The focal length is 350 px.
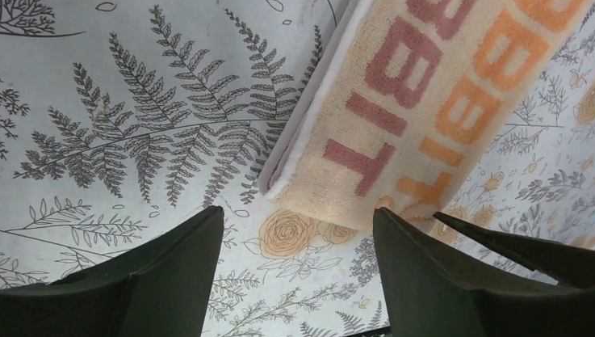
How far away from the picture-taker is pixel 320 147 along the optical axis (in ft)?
0.59

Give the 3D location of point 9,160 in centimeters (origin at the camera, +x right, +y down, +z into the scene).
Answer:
(-11.6, -0.3, 14.0)

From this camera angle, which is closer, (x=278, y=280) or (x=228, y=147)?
(x=228, y=147)

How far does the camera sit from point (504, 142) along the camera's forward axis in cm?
26.7

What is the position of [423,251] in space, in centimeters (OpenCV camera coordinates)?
(3.4, 2.3, 9.3)

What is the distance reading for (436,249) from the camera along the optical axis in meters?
0.10

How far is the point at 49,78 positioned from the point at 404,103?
161 mm

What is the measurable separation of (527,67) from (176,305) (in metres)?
0.22

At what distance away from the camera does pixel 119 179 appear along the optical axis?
6.33 inches

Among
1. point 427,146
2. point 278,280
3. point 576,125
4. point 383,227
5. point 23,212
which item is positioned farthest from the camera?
point 576,125

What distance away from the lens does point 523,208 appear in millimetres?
325

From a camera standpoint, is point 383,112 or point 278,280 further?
point 278,280

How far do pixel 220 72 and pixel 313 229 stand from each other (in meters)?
0.12

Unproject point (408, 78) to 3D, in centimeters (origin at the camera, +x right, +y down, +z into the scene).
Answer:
(5.8, -4.7, 18.0)

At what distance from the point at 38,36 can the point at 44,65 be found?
0.034 feet

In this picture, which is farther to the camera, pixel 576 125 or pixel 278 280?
pixel 576 125

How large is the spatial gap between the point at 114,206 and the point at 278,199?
80 millimetres

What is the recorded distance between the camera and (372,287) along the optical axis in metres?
0.28

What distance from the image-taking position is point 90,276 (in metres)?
0.08

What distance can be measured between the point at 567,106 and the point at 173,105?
30.6 cm

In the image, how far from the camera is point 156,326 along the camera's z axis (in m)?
0.08

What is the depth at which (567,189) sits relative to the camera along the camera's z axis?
345 mm

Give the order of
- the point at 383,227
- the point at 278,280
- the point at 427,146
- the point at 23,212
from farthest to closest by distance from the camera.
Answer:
1. the point at 278,280
2. the point at 427,146
3. the point at 23,212
4. the point at 383,227
